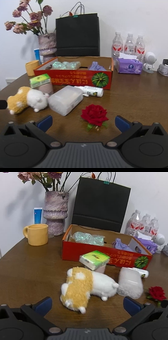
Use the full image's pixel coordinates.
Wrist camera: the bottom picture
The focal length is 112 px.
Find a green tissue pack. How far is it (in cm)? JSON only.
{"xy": [94, 259], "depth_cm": 27.0}
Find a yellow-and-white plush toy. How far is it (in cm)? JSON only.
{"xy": [82, 289], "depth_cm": 21.2}
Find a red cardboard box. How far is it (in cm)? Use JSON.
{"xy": [81, 248], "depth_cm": 35.0}
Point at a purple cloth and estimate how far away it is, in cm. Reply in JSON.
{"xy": [120, 245], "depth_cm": 51.5}
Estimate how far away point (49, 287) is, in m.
0.266
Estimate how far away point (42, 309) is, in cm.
10.7
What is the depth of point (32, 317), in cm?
7.0
